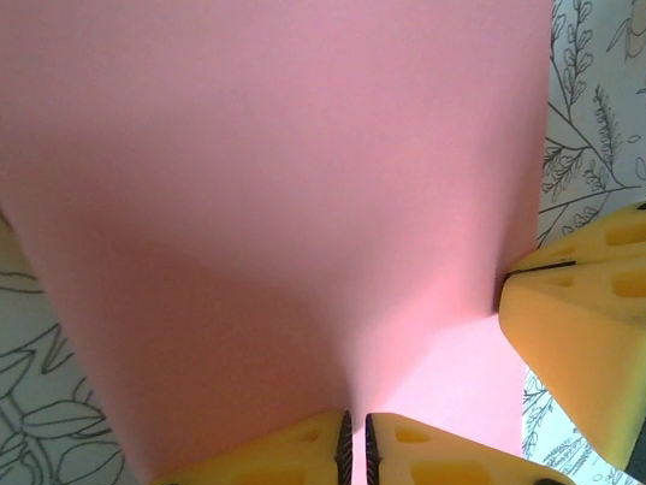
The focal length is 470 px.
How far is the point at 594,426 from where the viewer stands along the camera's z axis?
0.283ft

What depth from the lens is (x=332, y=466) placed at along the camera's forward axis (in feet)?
0.218

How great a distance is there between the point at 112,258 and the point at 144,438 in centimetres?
2.9

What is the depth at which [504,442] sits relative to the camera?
0.137 metres

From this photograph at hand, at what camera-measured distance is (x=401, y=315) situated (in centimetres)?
9.2

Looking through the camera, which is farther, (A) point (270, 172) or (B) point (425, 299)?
(B) point (425, 299)

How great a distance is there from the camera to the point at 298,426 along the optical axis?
8.1 centimetres

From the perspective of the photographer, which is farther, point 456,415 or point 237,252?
point 456,415

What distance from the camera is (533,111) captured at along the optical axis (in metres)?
0.096

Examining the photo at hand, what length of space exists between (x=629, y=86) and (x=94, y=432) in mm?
135

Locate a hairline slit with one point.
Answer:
(355, 435)

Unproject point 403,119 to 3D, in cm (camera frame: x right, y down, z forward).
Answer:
(1.3, -2.0, 7.7)

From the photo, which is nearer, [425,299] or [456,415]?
[425,299]

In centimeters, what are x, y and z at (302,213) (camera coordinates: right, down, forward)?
(-0.3, -0.4, 7.2)

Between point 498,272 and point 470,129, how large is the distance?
1.45 inches

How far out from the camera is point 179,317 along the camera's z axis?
0.218 feet

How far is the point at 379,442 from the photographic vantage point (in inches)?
2.87
